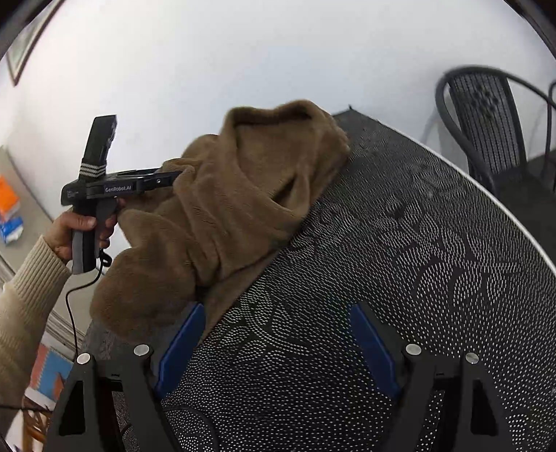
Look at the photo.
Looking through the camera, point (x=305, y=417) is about 10.6 cm away.
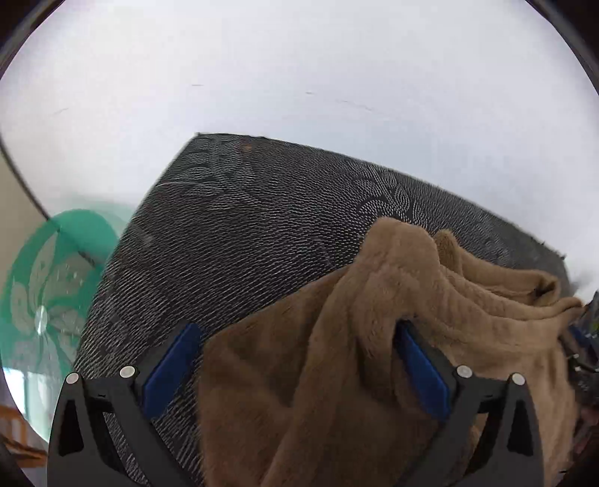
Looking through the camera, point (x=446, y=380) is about 5.8 cm away.
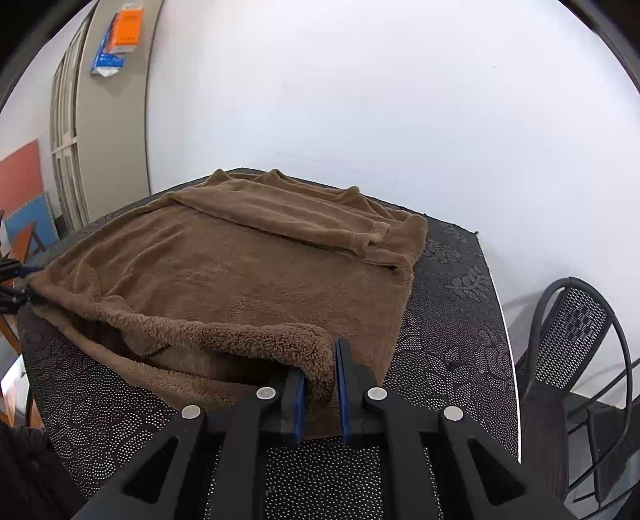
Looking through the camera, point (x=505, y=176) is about 42.7 cm away.
